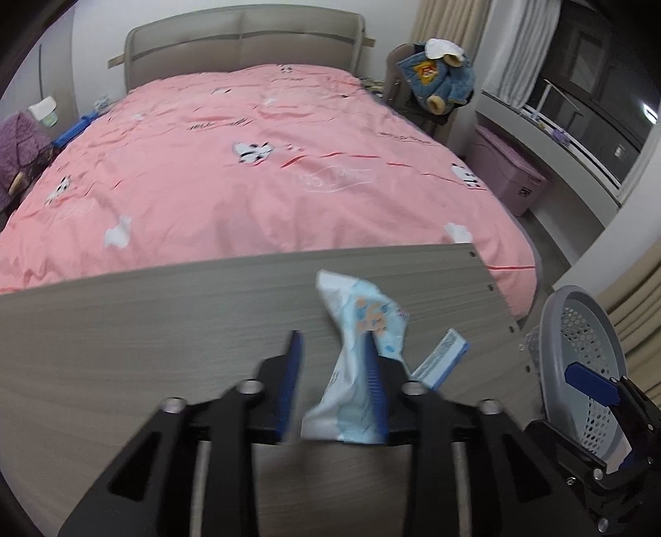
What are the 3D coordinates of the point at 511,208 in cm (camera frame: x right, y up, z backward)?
(139.2, 57.1, -154.8)

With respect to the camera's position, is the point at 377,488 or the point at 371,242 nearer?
the point at 377,488

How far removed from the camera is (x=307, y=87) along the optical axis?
0.935 metres

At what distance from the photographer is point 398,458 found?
5.25 inches

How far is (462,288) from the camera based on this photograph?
22.5 centimetres

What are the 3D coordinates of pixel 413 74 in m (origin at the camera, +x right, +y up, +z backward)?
(0.447, 1.132, -0.984)

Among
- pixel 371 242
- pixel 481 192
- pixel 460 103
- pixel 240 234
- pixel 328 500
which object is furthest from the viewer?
pixel 460 103

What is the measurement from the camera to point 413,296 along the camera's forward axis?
0.210 meters

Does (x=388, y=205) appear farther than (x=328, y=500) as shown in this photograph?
Yes

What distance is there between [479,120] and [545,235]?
1.132m

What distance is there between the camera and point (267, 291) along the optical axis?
0.190 meters

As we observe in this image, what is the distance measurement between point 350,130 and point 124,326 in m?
0.541

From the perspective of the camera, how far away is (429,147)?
2.196ft

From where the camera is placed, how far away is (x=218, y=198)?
33.5cm

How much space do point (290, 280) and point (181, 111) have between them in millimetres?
851

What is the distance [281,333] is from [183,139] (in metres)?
0.561

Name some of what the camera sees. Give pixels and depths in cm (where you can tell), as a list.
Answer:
- pink storage box (508, 174): 132.2 cm
- basket (573, 332)
- blue-and-white wrapper strip (443, 358): 17.9 cm
- light blue wipes packet (358, 355)
- grey wooden table (145, 326): 15.3 cm
- pink cover (248, 165): 40.4 cm

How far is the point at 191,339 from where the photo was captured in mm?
157
